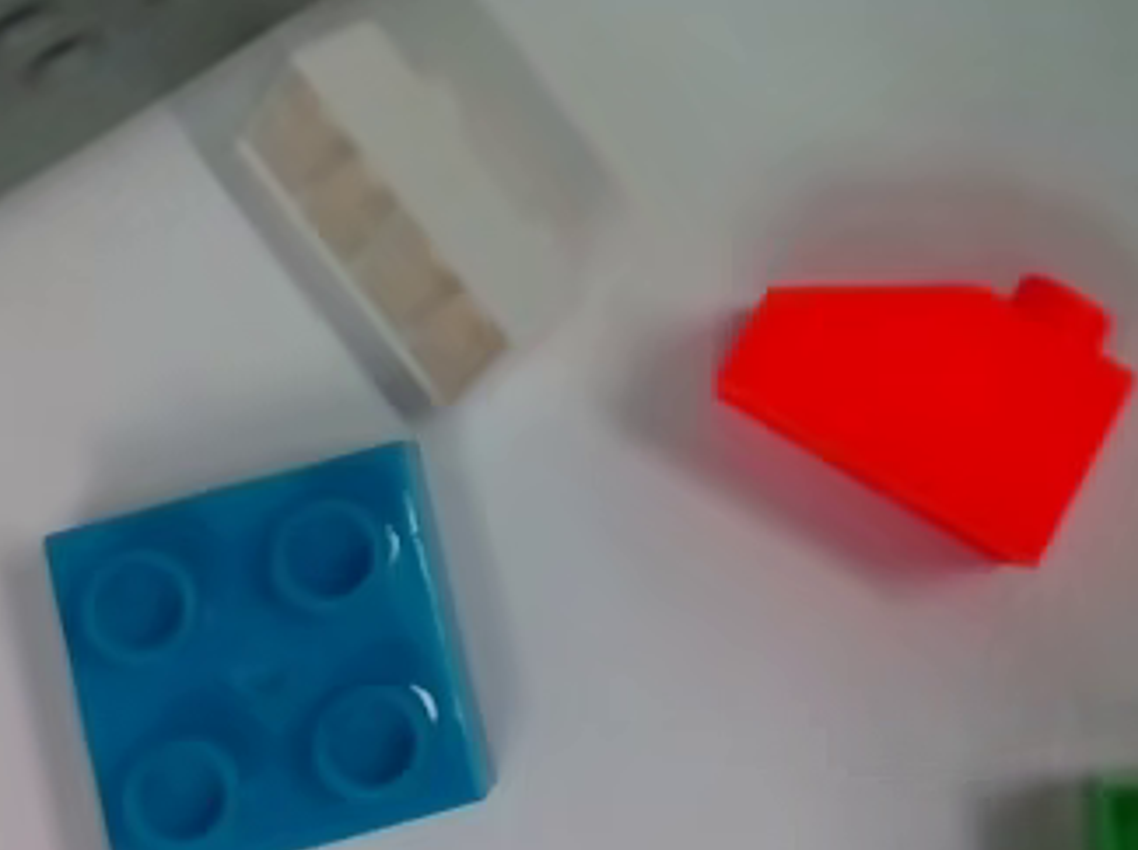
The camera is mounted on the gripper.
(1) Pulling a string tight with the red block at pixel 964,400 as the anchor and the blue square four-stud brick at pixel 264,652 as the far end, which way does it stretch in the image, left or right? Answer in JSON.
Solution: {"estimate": "left"}
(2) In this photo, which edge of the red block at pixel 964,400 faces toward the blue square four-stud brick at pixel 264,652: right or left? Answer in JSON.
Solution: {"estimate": "left"}
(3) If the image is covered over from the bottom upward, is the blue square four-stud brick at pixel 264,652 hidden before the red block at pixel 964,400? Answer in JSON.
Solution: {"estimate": "yes"}
